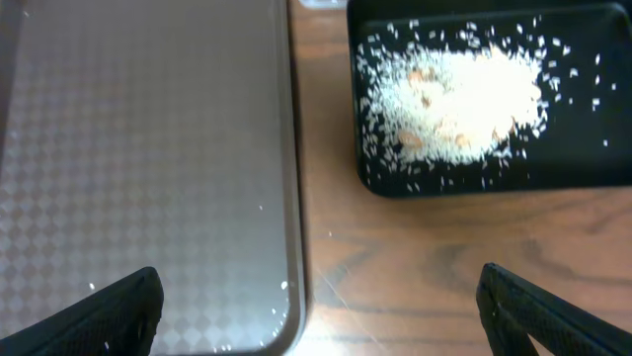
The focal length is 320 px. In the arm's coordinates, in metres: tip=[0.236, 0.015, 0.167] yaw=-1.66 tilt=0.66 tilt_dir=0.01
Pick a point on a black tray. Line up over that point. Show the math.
Black tray: at (592, 169)
Spot straight below the gripper: (329, 267)
Offset right in the image ≈ 0.218 m
Offset up in the image ≈ 0.080 m
Image right, in the arm's axes = (cos(yaw), sin(yaw)) = (cos(-1.66), sin(-1.66)) = (-0.089, -0.996)
Image up, in the arm's axes = (-sin(yaw), cos(yaw)) = (0.996, -0.089)
Move = offset right × image right + offset up × image up = 0.218 × (-0.089, -0.996) + 0.080 × (0.996, -0.089) = (0.060, -0.224) m
Goal = tip + move = (0.236, 0.015) + (0.060, -0.224) = (0.296, -0.209) m
Distance to move = √(0.060² + (-0.224)²) = 0.232 m
Already lined up (within 0.02 m)? 0.232 ≥ 0.02, so no
